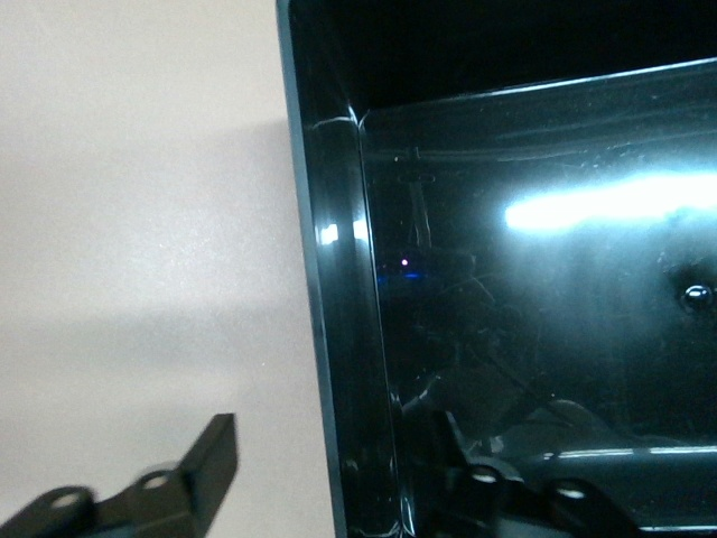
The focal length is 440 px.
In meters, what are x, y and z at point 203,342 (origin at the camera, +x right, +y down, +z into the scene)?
(-0.086, 0.039, 0.235)

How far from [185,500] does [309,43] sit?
137mm

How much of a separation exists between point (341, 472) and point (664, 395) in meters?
0.16

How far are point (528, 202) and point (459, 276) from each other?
0.05m

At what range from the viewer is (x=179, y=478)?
0.11m

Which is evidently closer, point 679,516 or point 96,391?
point 679,516

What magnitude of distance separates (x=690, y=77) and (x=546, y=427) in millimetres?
176

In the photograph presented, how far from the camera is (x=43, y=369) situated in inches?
9.89

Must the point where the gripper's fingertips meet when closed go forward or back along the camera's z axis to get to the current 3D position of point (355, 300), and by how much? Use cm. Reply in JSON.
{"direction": "forward", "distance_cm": 2.0}

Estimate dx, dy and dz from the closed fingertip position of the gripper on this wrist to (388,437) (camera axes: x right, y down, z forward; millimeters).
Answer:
(24, 23, 51)

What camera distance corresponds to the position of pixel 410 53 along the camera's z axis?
174mm

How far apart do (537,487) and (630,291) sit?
10.3 cm

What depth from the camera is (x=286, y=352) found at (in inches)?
9.07

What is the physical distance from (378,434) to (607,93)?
19.2cm

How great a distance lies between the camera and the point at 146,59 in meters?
0.24

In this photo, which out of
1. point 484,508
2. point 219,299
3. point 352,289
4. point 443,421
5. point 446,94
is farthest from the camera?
point 219,299

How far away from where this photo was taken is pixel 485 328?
0.695ft

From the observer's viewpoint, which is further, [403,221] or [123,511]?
[403,221]

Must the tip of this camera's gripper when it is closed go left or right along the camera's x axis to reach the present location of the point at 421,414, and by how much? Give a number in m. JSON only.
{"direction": "right", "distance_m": 0.041}

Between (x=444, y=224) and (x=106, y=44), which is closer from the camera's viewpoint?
(x=444, y=224)

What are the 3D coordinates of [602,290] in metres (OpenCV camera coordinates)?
(0.114, 0.009, 0.204)

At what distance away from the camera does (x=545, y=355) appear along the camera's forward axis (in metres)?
0.21

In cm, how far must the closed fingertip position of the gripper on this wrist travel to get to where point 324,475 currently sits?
8.1

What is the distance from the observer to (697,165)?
196 mm

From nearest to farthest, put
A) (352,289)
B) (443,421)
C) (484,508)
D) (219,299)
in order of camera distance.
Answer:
(484,508), (443,421), (352,289), (219,299)

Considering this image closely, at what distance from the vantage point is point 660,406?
0.652 ft

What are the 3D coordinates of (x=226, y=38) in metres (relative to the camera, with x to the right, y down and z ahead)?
(-0.073, -0.126, 0.233)
